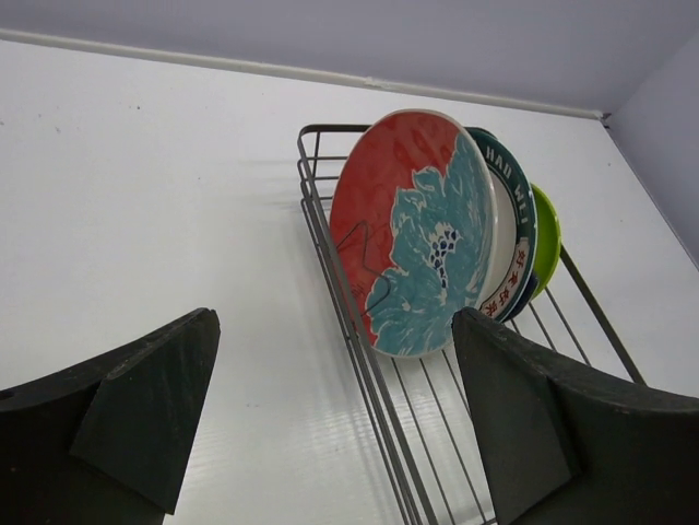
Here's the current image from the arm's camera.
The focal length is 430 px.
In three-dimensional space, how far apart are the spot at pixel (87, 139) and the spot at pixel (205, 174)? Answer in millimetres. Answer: 127 millimeters
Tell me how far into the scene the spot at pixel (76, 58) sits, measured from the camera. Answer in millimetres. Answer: Around 512 millimeters.
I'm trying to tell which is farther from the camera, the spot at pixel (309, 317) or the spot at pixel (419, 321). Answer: The spot at pixel (309, 317).
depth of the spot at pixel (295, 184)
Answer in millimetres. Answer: That's 518 millimeters.
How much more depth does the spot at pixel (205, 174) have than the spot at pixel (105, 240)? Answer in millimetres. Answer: By about 77 millimeters.
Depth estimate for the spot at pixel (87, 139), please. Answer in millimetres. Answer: Estimated at 458 millimeters.
